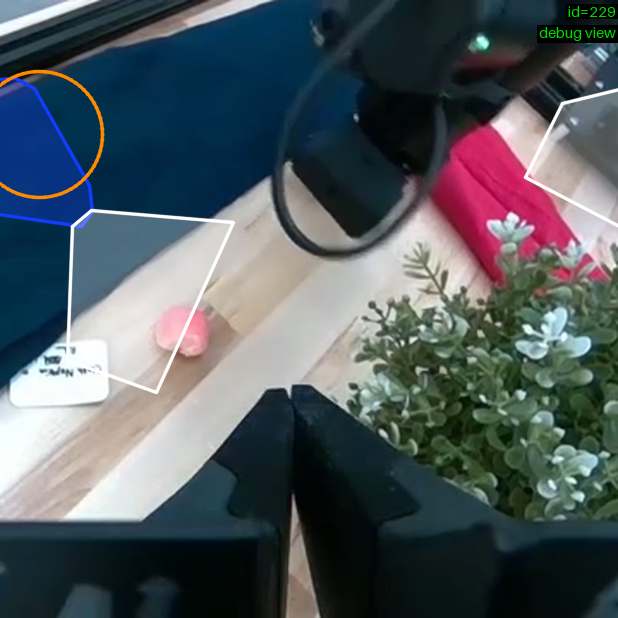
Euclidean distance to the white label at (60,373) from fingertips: 21.1cm
